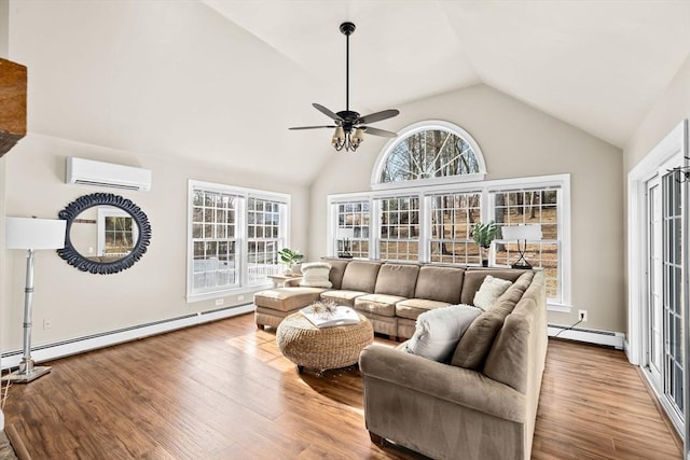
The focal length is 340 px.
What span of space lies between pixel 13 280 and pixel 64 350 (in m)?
0.94

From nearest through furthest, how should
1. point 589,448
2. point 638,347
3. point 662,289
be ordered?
point 589,448
point 662,289
point 638,347

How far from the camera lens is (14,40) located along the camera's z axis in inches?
113

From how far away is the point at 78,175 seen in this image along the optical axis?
3814 millimetres

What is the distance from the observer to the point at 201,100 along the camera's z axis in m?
4.24

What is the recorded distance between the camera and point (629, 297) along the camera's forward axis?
3.77 metres

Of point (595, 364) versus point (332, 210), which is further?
point (332, 210)

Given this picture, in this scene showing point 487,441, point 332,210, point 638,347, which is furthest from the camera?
point 332,210

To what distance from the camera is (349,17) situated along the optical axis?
10.7 feet

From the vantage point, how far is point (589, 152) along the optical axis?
169 inches

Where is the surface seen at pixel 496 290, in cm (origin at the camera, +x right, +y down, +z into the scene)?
(163, 65, 362)

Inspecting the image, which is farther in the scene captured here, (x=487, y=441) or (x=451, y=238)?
(x=451, y=238)

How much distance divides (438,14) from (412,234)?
3.37m

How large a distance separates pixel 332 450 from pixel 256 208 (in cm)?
474

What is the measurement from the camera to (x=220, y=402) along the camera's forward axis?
2816 millimetres

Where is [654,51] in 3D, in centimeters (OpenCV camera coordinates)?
(199, -115, 216)

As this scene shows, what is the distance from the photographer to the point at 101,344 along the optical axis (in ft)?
13.5

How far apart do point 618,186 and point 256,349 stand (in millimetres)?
4839

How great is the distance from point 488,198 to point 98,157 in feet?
17.2

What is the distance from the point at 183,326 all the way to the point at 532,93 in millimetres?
5612

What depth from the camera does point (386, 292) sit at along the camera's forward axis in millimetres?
4957

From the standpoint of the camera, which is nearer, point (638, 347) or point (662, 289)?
point (662, 289)

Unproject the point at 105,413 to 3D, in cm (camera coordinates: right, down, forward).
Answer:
(-189, 144, 265)
